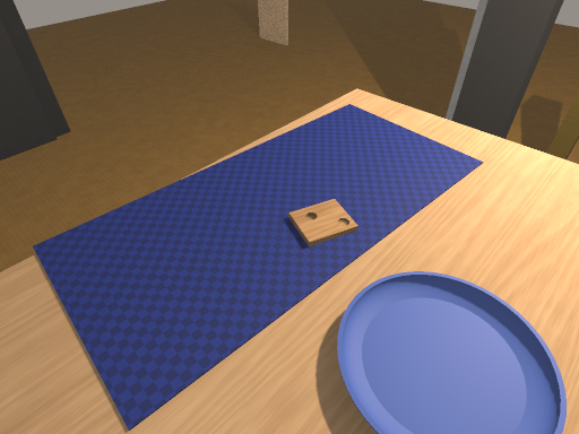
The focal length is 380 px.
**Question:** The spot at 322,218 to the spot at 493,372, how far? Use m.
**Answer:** 0.272 m.

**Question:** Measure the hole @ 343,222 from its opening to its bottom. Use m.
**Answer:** 0.004 m.

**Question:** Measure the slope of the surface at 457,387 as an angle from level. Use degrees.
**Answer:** 0°.

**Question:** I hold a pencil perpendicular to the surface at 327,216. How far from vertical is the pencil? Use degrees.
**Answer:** 0°.

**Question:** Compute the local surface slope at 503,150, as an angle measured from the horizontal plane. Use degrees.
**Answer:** 0°.

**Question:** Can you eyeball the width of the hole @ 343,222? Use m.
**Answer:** 0.017 m.

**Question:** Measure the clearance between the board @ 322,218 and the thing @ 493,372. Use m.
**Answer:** 0.098 m.

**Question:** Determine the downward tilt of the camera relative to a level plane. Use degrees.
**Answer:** 42°.

